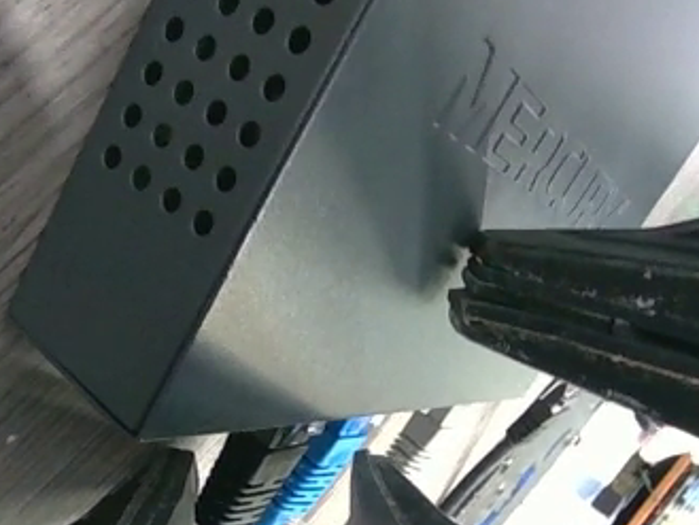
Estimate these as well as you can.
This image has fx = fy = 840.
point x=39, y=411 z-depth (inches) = 4.4
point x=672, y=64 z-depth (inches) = 6.4
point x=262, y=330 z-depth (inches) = 3.8
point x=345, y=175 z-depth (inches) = 3.6
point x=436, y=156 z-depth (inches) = 4.2
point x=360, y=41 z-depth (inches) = 3.2
